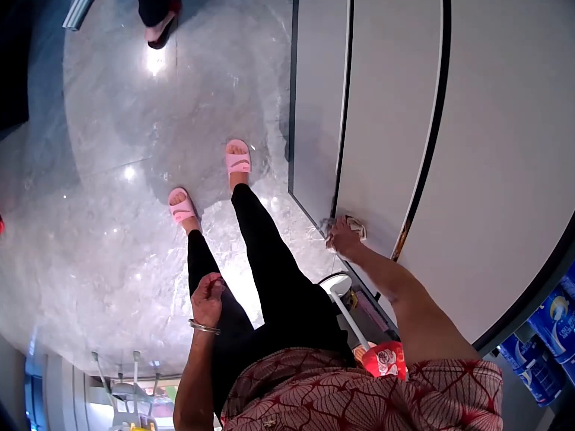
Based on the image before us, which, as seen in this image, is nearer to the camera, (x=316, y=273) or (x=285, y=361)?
(x=285, y=361)

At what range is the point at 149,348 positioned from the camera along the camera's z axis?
4.302ft

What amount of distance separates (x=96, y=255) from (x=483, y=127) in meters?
2.93

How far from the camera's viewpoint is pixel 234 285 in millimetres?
1218

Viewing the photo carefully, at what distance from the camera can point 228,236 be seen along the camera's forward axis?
1064 millimetres

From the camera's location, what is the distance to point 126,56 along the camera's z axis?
18.43 inches

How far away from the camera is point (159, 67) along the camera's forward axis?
1.827 ft

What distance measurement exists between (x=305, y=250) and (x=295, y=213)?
24.5 centimetres

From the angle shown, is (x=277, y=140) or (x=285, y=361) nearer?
(x=285, y=361)

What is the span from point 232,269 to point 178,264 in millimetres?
291

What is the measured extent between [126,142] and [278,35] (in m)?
0.67

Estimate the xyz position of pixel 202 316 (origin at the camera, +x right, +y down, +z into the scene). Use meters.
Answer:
(-0.154, 0.181, 0.364)

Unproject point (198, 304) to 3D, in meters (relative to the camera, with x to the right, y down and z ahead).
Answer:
(-0.163, 0.160, 0.372)

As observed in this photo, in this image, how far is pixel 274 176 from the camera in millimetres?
966

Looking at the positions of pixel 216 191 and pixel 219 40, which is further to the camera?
pixel 216 191

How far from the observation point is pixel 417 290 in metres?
0.30

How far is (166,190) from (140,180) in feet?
0.40

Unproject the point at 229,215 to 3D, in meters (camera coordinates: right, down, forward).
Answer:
(-0.259, 0.001, 1.009)

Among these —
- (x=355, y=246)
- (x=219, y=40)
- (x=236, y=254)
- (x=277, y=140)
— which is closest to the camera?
(x=355, y=246)

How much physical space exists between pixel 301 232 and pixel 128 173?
879 millimetres

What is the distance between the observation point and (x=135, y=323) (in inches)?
43.88

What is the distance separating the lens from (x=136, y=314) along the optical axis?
108.4 cm

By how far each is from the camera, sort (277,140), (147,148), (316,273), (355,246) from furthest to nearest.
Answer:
(316,273)
(277,140)
(147,148)
(355,246)
